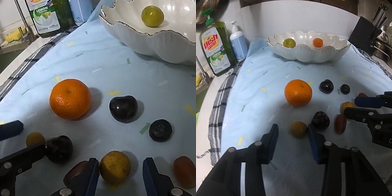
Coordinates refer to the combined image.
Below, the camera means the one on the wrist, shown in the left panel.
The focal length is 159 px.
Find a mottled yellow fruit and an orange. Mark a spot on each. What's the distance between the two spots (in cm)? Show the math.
Mottled yellow fruit: pixel (115, 167), depth ≈ 11.7 cm
Orange: pixel (70, 99), depth ≈ 15.3 cm
Difference across the image ≈ 7.4 cm
Depth difference = 15.3 − 11.7 = 3.6 cm
Straight-line distance = √(difference across the image² + depth difference²) = √(7.4² + 3.6²) = 8.2 cm
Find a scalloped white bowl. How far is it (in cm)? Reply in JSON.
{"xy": [179, 56], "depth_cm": 16.9}
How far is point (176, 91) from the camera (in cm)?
18.0
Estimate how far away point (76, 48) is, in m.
0.275
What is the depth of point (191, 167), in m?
0.114
